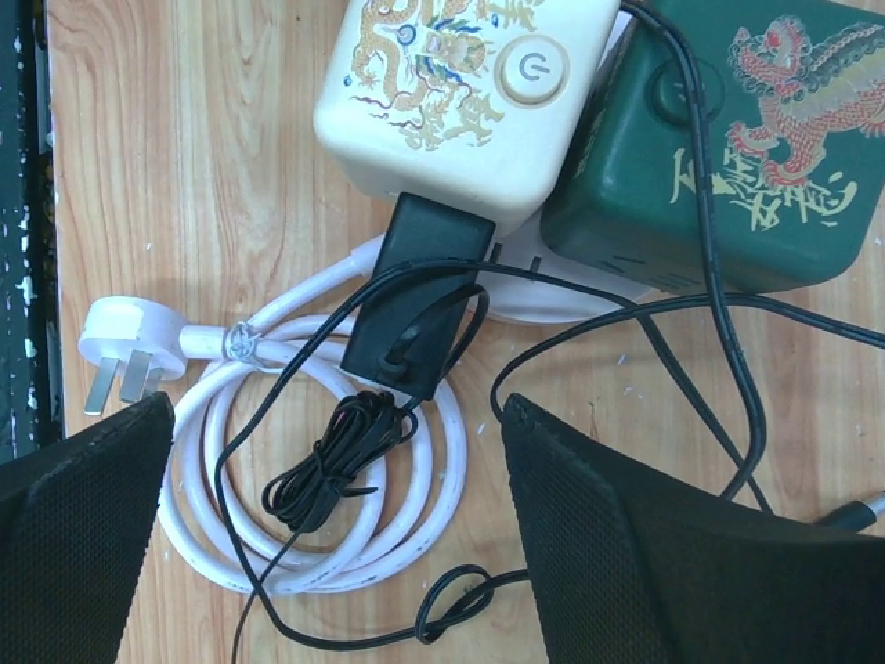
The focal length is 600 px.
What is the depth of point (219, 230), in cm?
22.4
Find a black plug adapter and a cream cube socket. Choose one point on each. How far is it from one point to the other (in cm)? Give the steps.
Black plug adapter: pixel (436, 231), depth: about 14.5 cm
Cream cube socket: pixel (461, 75), depth: about 12.6 cm
Gap across the image: about 3.1 cm
Depth gap = 14.5 - 12.6 = 1.9 cm
Total distance = sqrt(gap across the image^2 + depth gap^2) = sqrt(3.1^2 + 1.9^2) = 3.6 cm
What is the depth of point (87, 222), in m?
0.231
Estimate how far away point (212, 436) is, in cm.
21.8
